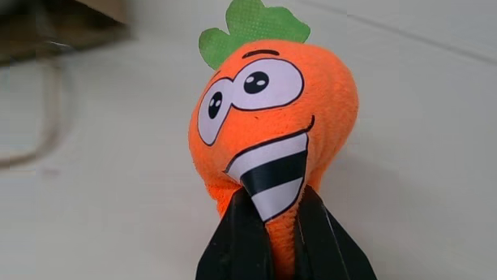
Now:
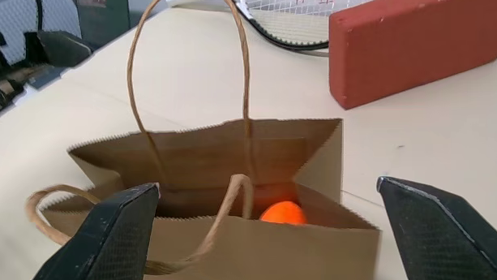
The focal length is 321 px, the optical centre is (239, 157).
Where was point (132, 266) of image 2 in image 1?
on the gripper
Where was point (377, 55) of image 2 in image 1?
out of view
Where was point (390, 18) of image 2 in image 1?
out of view
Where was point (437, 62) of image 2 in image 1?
out of view
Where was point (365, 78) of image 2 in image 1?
out of view
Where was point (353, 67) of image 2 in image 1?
out of view
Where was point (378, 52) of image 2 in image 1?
out of view
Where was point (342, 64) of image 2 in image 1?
out of view
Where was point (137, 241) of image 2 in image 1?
on the gripper
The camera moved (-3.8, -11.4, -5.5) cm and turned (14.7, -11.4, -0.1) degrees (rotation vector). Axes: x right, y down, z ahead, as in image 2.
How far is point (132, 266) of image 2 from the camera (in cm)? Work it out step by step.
In image 1: it moves with the camera, so can't triangulate
Depth by eye ≈ 8.0 cm
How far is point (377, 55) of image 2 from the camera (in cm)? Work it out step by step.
In image 1: out of view, so can't triangulate
Depth by eye ≈ 38.6 cm
